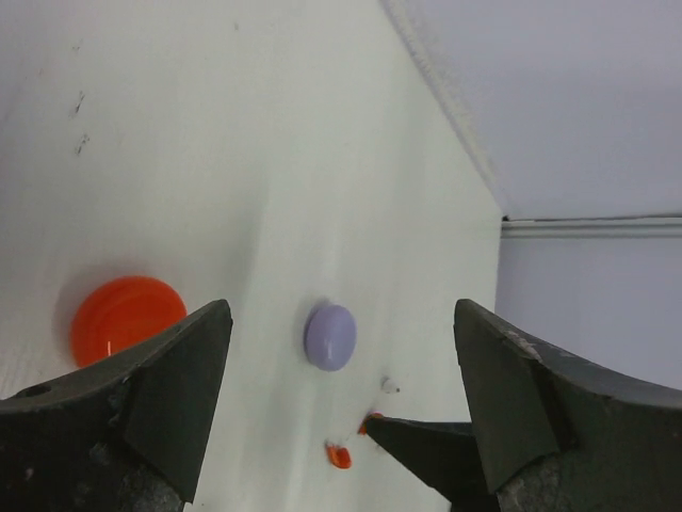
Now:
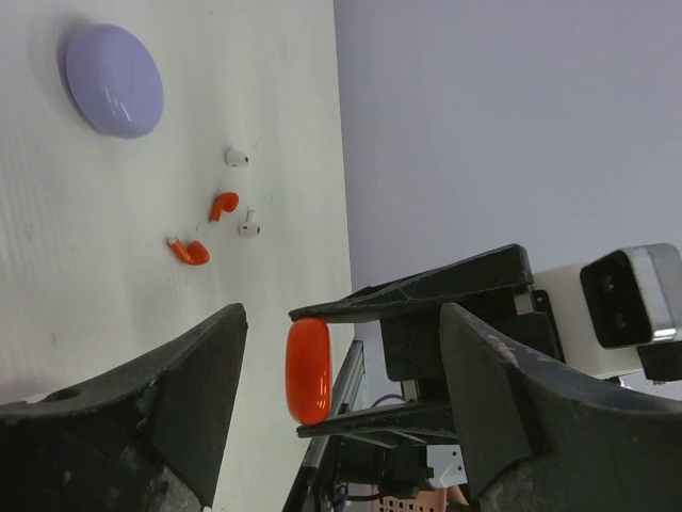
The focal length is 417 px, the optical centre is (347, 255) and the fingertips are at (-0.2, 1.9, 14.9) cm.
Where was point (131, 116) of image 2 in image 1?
[332, 357]
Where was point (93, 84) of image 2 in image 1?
[319, 337]
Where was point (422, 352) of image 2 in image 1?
out of view
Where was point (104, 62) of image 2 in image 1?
[330, 327]
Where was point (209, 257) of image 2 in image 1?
[350, 464]
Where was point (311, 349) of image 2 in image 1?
out of view
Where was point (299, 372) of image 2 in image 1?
out of view
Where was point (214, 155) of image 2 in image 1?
[375, 383]
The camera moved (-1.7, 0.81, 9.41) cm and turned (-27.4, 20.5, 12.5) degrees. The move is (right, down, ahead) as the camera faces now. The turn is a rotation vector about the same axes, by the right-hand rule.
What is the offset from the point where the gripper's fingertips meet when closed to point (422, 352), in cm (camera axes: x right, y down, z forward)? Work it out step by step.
Match in image 1: out of view, so can't triangulate
Depth by eye ≈ 24.6 cm
Right of the camera = (x - centre x) × depth / focal length = (422 - 347) × 24.6 / 417 = 4.4 cm
Down from the camera = (y - centre y) × depth / focal length = (352 - 255) × 24.6 / 417 = 5.7 cm
From the fingertips = (right, down, depth) - fingertips = (4.4, 5.7, 24.6) - (-0.2, 1.9, 14.9) = (4.6, 3.8, 9.7) cm
If I closed now, would that point be between the fingertips? no
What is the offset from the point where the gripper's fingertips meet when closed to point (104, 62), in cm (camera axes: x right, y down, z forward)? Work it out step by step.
Match in image 1: (330, 327)
Lens distortion: small
Corrected for the turn = (330, 327) rotated by (27.4, -20.5, -12.5) degrees = (161, 140)
Shift in y = 140 - 62 = 78 px
Pixels from centre = 140 - 255 = -115 px
Depth = (focal length × move down - pixels from centre × move ahead) / shift = (417 × 0.81 - (-115) × 9.41) / 78 = (337.77 - (-1082.15)) / 78 = 1419.92 / 78 = 18.2 cm
Right of the camera = (x - centre x) × depth / focal length = (104 - 347) × 18.2 / 417 = -10.6 cm
Down from the camera = (y - centre y) × depth / focal length = (62 - 255) × 18.2 / 417 = -8.4 cm
From the fingertips = (right, down, depth) - fingertips = (-10.6, -8.4, 18.2) - (-0.2, 1.9, 14.9) = (-10.4, -10.3, 3.3) cm
If I closed now, would that point be between the fingertips? no
